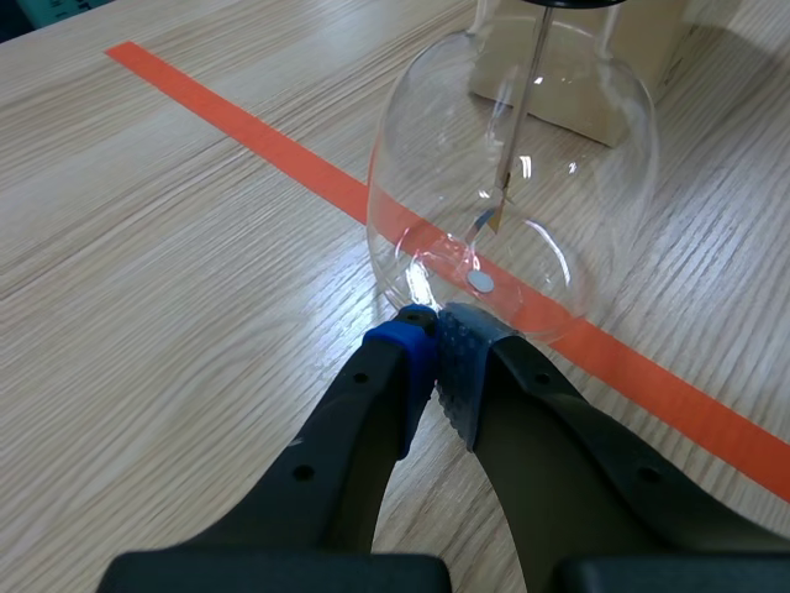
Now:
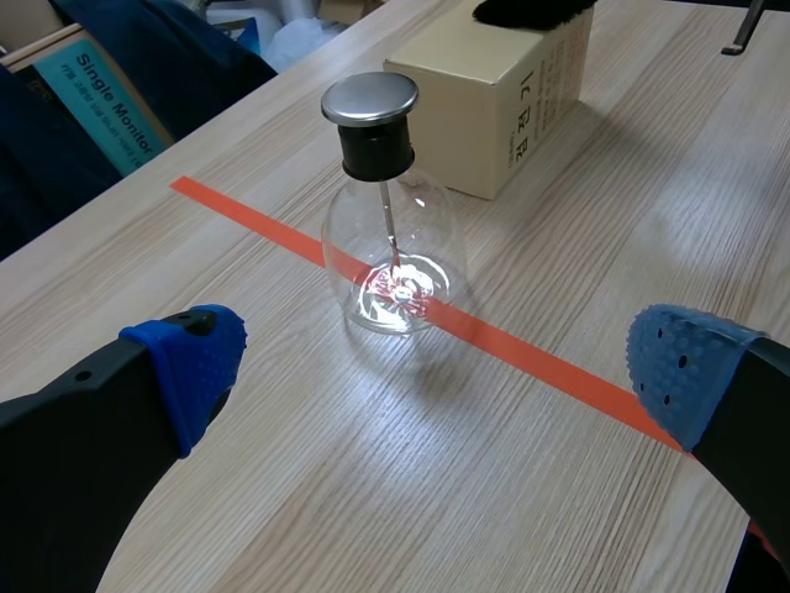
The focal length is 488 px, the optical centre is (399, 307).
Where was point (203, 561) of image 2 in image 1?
out of view
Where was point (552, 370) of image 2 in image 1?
[759, 456]
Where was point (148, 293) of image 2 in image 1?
[36, 210]
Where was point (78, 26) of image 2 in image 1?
out of view
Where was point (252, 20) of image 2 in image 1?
out of view
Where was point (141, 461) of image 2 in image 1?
on the gripper
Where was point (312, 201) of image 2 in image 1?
[330, 107]
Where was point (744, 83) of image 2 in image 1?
out of view
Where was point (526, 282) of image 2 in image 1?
[688, 285]
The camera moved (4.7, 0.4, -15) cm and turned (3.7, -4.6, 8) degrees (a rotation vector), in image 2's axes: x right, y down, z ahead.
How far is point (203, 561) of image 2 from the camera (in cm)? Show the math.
Match in image 1: out of view, so can't triangulate
Depth ≈ 26.2 cm
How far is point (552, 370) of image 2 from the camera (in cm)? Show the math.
Match in image 1: (759, 456)
Lens distortion: small
With the camera's turn undone = (759, 456) rotated by (-3.7, 4.6, -8) degrees = (853, 443)
Shift in x = 853 − 552 = 301 px
Pixels from centre = 853 − 399 = 454 px
Depth = (focal length × move right − pixels from centre × move ahead) / shift = (488 × 4.7 − 454 × (-15)) / 301 = (2293.6 − (-6810)) / 301 = 9103.6 / 301 = 30.2 cm
